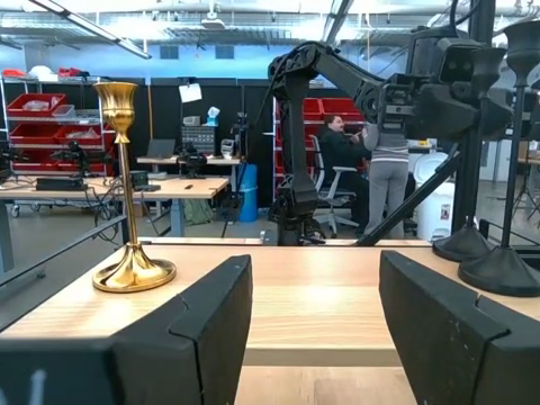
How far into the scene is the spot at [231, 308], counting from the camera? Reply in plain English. That's 3.1 inches.
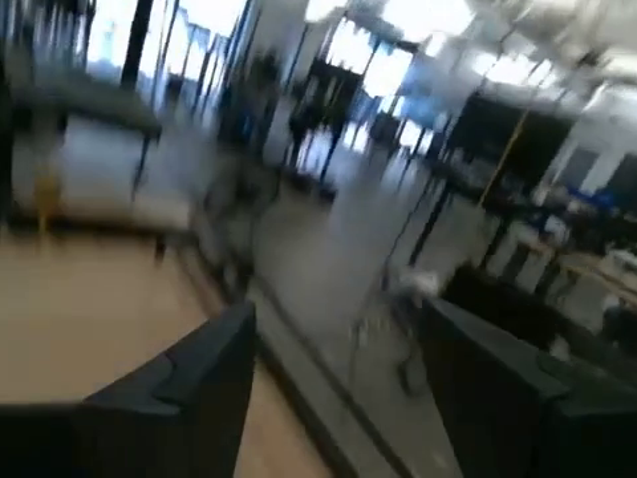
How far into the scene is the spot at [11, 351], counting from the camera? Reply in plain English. That's 17.8 inches.
